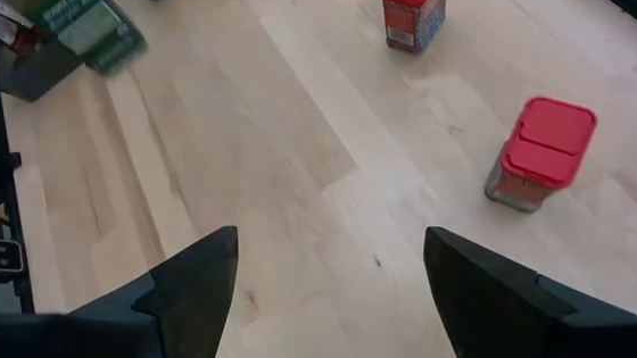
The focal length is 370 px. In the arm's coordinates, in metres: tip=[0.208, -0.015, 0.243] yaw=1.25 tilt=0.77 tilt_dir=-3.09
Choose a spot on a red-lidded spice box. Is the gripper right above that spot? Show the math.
Red-lidded spice box: pixel (536, 168)
Where the gripper would land: (398, 286)
Error right in the image ≈ 0.107 m
Error up in the image ≈ 0.075 m
Image right, in the arm's axes = (cos(yaw), sin(yaw)) = (cos(1.25), sin(1.25)) = (0.315, 0.949)
Image up, in the arm's axes = (-sin(yaw), cos(yaw)) = (-0.949, 0.315)
Move = error right × image right + error up × image up = 0.107 × (0.315, 0.949) + 0.075 × (-0.949, 0.315) = (-0.037, 0.125) m
Target = tip + move = (0.208, -0.015) + (-0.037, 0.125) = (0.171, 0.110) m
Distance to move = √((-0.037)² + 0.125²) = 0.130 m
Lined up (within 0.02 m)? 0.130 ≥ 0.02, so no
